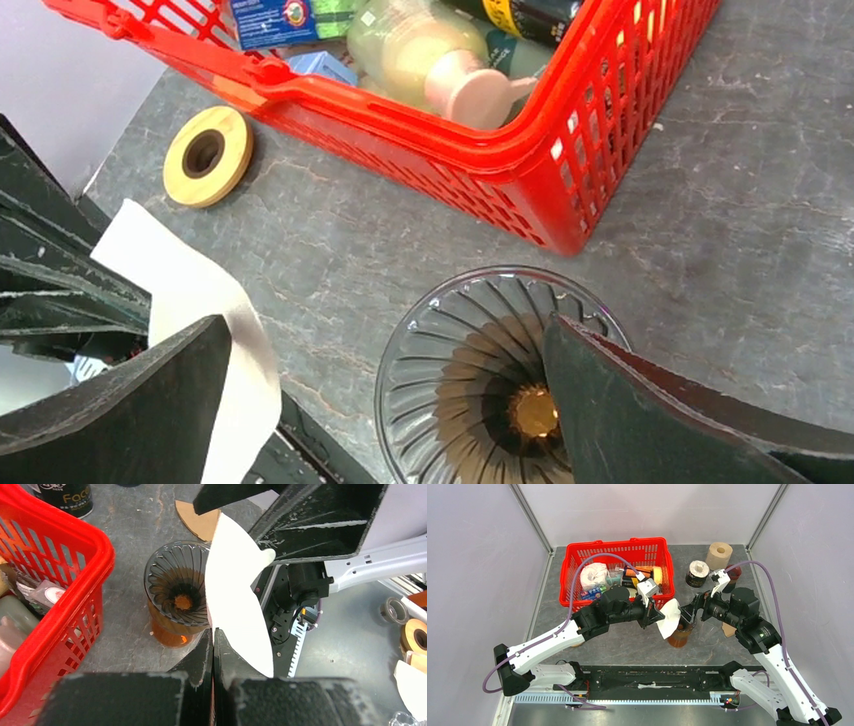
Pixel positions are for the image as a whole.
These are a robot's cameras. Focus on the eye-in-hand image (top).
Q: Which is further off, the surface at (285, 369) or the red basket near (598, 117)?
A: the surface at (285, 369)
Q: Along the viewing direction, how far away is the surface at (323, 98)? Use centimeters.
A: 25.3 centimeters
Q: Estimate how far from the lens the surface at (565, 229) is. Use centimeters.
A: 36.6 centimeters
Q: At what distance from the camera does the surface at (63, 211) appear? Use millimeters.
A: 162 millimeters
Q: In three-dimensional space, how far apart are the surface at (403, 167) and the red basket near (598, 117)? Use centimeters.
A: 14.2 centimeters
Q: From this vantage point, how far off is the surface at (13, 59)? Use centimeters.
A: 63.8 centimeters
